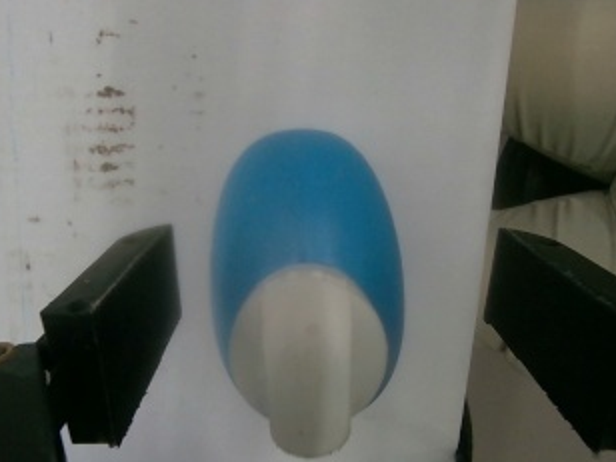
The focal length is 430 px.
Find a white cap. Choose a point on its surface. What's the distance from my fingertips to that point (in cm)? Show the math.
Where the fingertips would meet: pixel (329, 263), depth ~ 11.2 cm
White cap: pixel (309, 343), depth ~ 8.1 cm
Forward = object depth - fingertip depth = 8.1 - 11.2 = -3.1 cm
Right of the fingertips ~ -0.7 cm
Down from the fingertips ~ 1.3 cm
Total distance = sqrt(forward**2 + right**2 + down**2) = sqrt((-3.1)**2 + (-0.7)**2 + 1.3**2) = 3.4 cm
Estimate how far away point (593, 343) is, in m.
0.071
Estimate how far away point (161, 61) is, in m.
0.258
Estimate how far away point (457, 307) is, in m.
0.275
